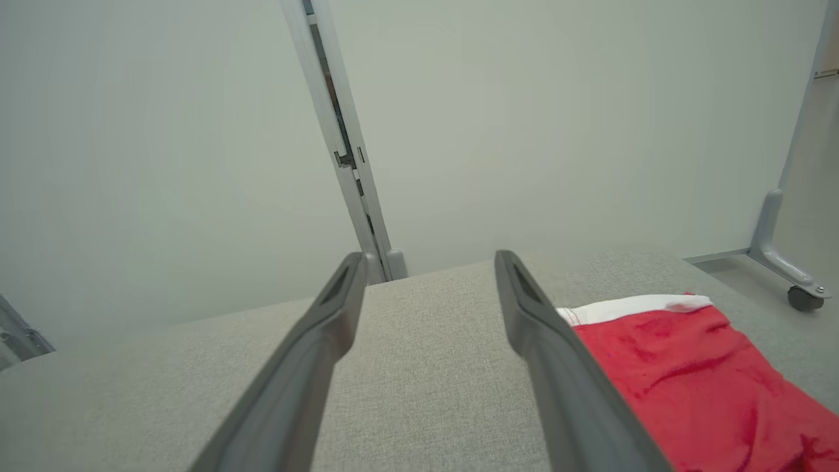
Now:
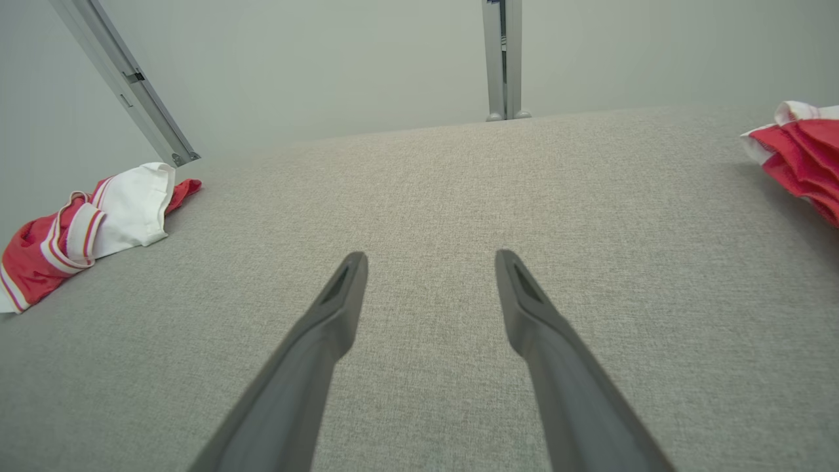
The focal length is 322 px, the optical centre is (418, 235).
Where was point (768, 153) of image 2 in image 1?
hidden
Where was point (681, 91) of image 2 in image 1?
[519, 219]
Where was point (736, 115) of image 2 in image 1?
[539, 281]
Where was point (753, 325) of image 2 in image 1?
out of view
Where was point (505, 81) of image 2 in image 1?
[371, 226]
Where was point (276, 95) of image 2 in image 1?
[131, 260]
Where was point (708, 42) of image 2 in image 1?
[528, 182]
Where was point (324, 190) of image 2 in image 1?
[130, 439]
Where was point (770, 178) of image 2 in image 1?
hidden
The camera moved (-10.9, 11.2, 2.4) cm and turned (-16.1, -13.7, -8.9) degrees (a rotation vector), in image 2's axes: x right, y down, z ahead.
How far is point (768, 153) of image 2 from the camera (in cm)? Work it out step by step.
Same point in image 1: hidden, so can't triangulate
Depth by eye ≈ 23.2 cm
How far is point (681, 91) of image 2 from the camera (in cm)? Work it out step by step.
Same point in image 1: (519, 219)
Lens distortion: too large to triangulate
Depth by eye ≈ 66.7 cm
